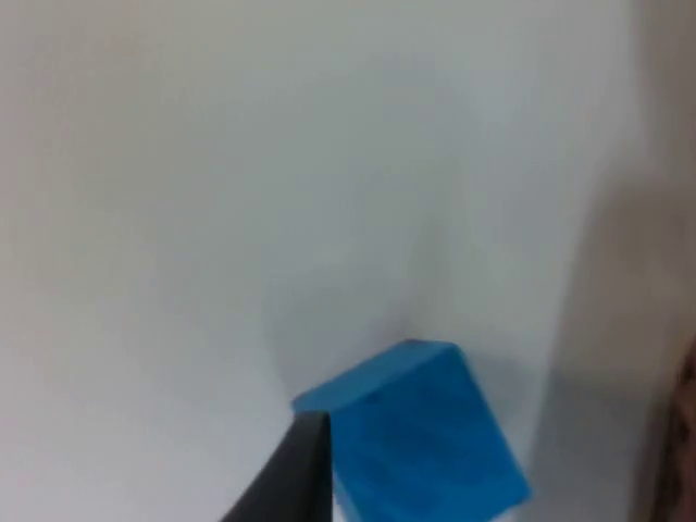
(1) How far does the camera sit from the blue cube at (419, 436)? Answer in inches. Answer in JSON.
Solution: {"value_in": 7.5}
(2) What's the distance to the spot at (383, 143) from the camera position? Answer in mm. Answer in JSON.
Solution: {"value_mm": 251}
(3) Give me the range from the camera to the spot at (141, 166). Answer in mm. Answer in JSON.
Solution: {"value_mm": 229}
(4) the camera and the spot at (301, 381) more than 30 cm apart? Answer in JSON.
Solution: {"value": false}
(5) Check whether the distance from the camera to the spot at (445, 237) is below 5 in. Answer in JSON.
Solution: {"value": false}
